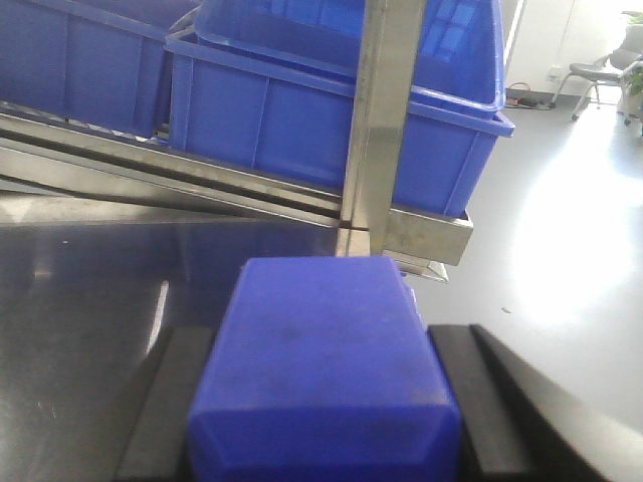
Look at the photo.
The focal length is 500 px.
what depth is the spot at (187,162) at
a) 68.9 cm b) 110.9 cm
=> a
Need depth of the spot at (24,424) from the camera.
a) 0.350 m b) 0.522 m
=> a
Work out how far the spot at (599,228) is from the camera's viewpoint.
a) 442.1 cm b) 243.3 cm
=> b
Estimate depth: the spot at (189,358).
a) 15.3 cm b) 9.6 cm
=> b
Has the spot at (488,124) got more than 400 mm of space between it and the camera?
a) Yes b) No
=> a
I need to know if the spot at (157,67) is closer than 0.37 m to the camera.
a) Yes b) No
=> b
